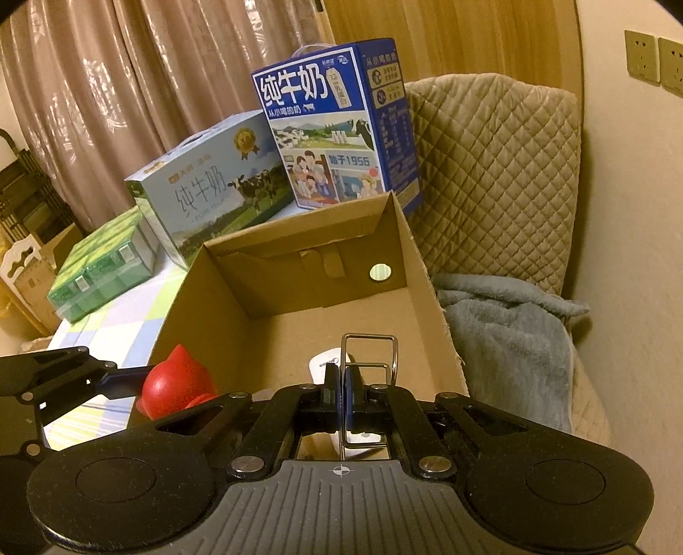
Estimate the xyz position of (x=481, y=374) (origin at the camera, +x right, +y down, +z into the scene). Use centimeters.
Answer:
(24.7, 13.6, 51.1)

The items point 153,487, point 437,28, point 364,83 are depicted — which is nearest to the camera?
point 153,487

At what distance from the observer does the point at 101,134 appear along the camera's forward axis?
3.787ft

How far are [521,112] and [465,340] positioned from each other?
425mm

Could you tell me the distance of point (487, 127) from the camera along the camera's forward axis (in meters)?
0.46

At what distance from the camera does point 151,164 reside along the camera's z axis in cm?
44.4

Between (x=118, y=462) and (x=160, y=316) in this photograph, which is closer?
(x=118, y=462)

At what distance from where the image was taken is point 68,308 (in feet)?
1.68

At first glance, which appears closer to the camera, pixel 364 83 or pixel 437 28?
pixel 364 83

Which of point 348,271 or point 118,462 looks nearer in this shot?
point 118,462

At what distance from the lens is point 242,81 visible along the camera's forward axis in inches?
42.59

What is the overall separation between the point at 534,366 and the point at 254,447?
1.906 ft

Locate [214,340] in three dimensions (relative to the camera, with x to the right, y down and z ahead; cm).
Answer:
(-12.9, 4.5, 30.9)

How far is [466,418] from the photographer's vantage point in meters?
0.08

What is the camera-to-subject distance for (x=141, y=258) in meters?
0.54

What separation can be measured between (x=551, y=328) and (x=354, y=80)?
53.7 centimetres

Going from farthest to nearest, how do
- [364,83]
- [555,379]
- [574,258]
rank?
[574,258]
[555,379]
[364,83]

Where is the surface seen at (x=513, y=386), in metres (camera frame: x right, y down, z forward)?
(0.308, 0.160, 0.494)

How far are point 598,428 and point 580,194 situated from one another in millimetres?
516

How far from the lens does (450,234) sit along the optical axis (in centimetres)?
58.1

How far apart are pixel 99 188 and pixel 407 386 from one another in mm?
1896

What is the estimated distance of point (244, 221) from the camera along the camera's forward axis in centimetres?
55.8

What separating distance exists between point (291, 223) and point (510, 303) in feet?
1.66
